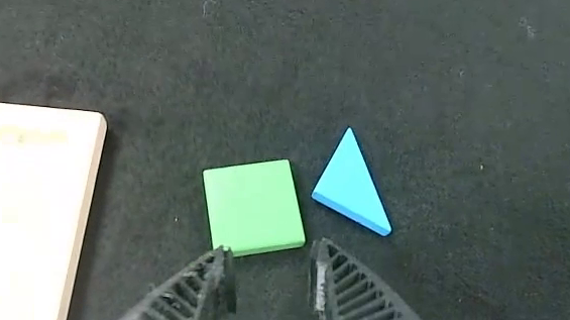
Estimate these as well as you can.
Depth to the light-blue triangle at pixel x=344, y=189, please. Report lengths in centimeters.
Estimated at 18 centimeters.
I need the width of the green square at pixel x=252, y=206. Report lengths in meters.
0.03 meters or so.
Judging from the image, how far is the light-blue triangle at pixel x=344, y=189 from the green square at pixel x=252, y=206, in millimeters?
I get 38 millimeters.
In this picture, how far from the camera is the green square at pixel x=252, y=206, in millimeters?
Around 179 millimeters.
